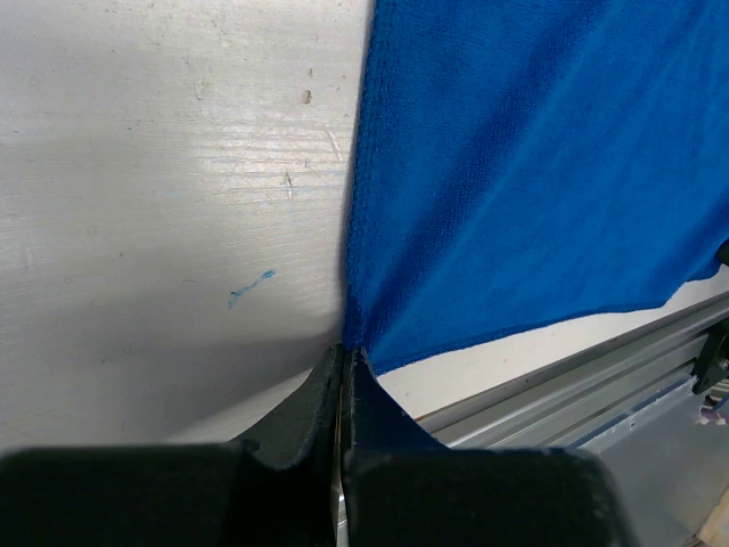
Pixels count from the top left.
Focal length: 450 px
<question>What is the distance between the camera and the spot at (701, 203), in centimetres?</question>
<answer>25.2 cm.</answer>
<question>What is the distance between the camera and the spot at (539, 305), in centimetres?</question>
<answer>20.9 cm.</answer>
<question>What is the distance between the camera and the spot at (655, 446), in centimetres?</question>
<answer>41.2 cm.</answer>
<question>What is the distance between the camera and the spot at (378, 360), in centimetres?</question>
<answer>16.3 cm.</answer>
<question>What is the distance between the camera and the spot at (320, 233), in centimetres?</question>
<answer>13.0 cm.</answer>
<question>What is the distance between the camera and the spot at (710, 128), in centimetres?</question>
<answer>22.1 cm.</answer>
